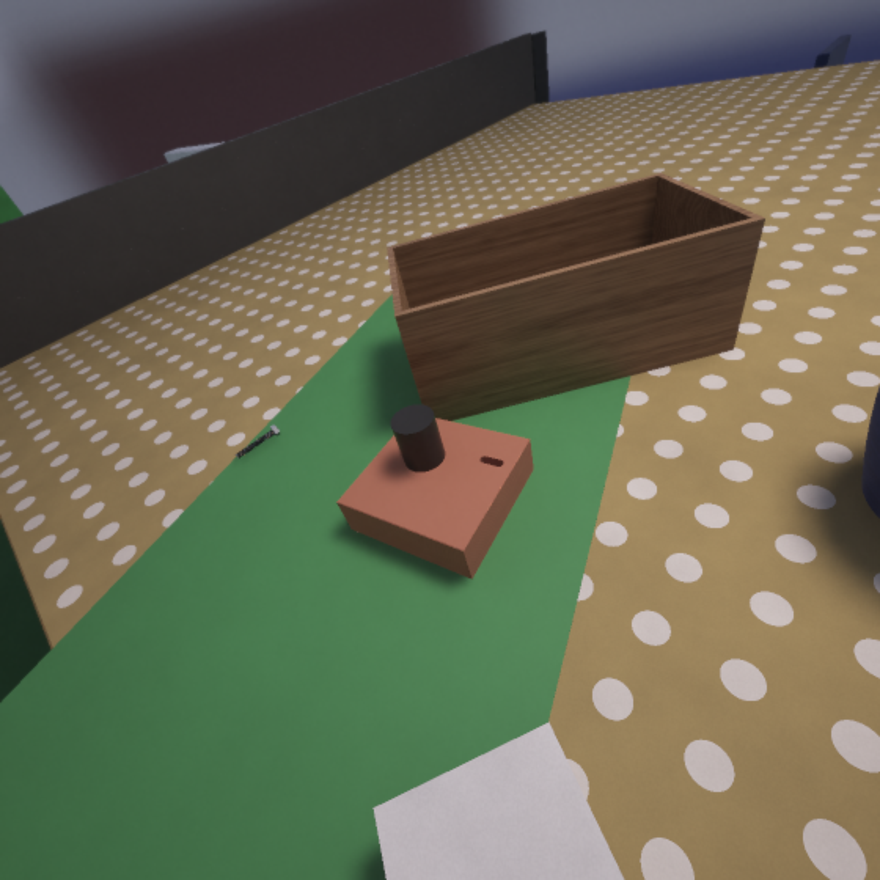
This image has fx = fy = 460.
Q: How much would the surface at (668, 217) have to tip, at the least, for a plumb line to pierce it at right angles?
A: Around 90°
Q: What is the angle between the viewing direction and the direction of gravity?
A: Around 49°
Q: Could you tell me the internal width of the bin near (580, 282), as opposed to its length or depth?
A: Around 4.5 in
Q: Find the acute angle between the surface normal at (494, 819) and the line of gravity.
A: Around 0°
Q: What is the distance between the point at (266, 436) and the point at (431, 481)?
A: Around 6.6 in
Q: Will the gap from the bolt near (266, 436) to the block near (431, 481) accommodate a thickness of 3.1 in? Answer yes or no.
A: Yes
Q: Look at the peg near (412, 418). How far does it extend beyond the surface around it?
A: Around 1.2 in
